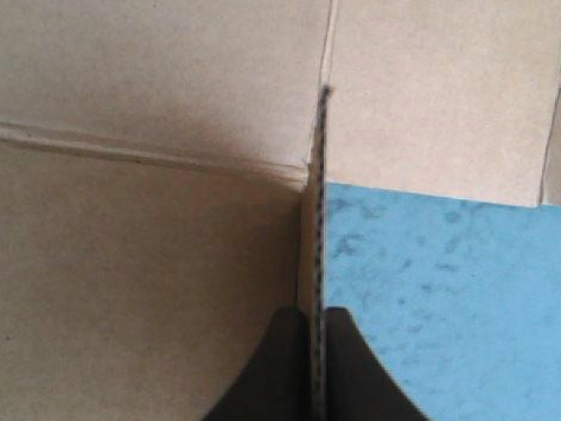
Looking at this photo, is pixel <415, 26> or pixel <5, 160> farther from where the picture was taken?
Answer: Pixel <415, 26>
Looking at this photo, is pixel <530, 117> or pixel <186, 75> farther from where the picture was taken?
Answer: Pixel <530, 117>
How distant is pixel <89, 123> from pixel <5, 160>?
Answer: Approx. 24 millimeters
